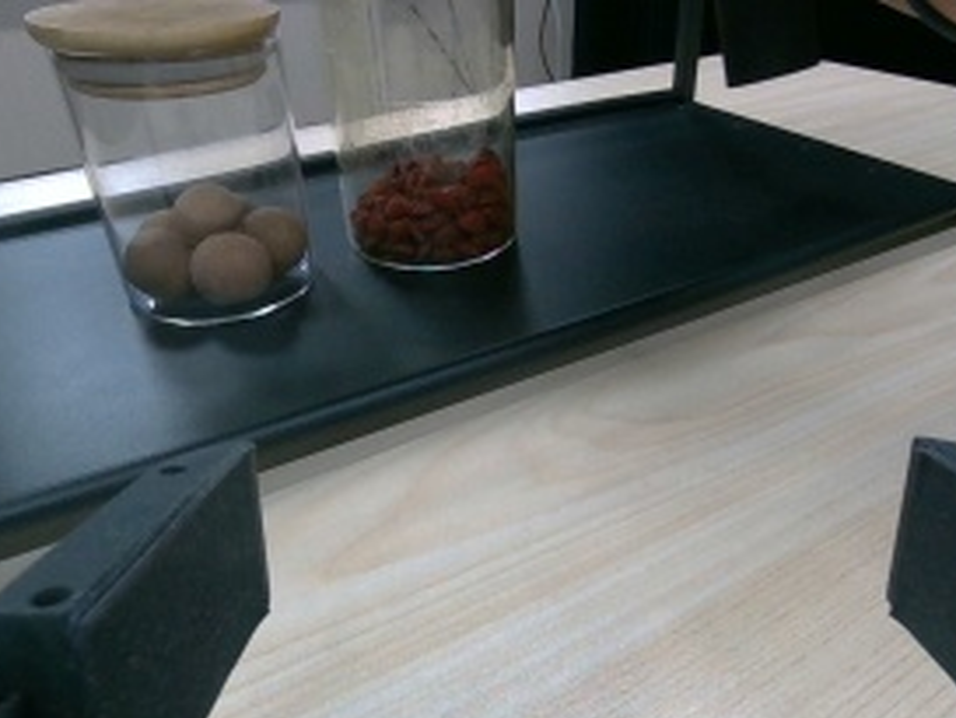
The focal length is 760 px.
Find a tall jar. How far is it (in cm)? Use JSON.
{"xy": [166, 61], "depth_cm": 19.8}
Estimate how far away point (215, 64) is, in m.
0.204
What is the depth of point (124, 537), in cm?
7.1
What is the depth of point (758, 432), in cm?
21.0
